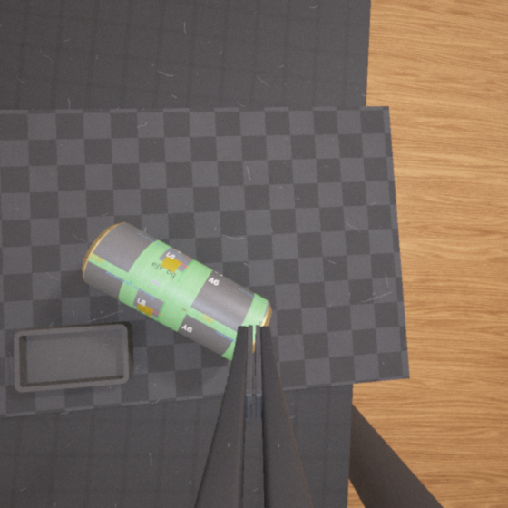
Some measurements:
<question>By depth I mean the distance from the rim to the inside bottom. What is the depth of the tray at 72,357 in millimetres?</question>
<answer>About 8 mm.</answer>
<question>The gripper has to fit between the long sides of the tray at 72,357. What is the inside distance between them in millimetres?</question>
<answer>About 40 mm.</answer>
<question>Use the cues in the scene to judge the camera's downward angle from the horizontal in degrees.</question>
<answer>About 85°.</answer>
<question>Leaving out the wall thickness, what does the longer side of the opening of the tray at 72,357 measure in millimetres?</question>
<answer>About 78 mm.</answer>
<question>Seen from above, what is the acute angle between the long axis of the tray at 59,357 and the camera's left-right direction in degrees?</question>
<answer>About 3°.</answer>
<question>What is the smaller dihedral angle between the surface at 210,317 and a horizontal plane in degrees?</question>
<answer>About 3°.</answer>
